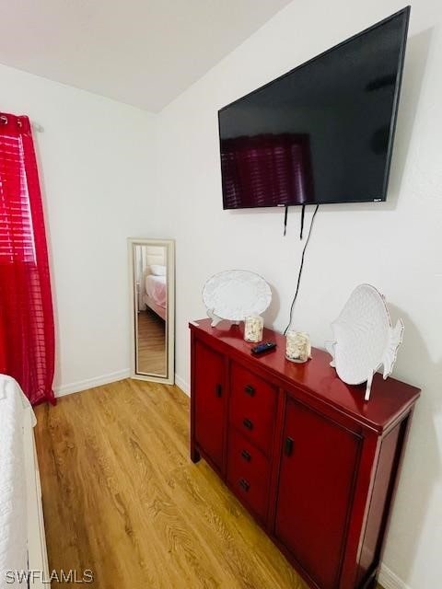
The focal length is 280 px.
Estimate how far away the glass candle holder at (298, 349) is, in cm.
117.1
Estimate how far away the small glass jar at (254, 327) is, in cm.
136.1
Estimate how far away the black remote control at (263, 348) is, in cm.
127.8
